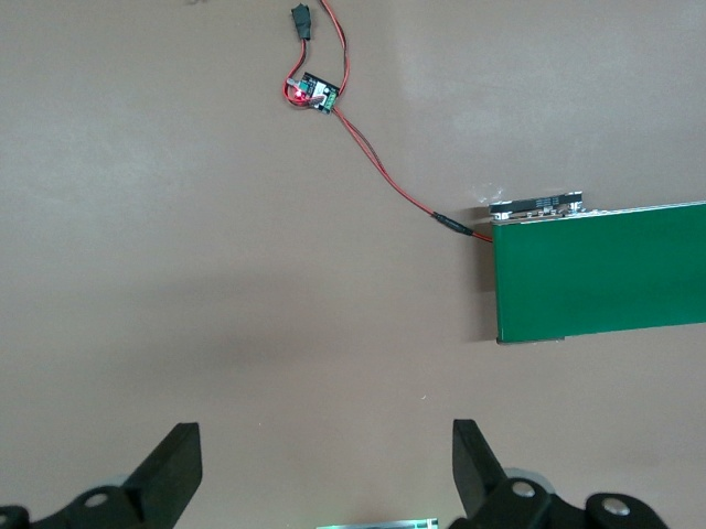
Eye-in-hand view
> Report the depth value at the spot at pixel (618, 386).
618 mm.
> which one is more distant the spot at pixel (608, 135) or the spot at pixel (181, 431)
The spot at pixel (608, 135).
> Tell me how far into the scene the spot at pixel (385, 24) sits, measured from the camera.
529 mm.
> What is the distance between the spot at pixel (533, 104) and the spot at pixel (181, 431), measured point to point?
561 mm.
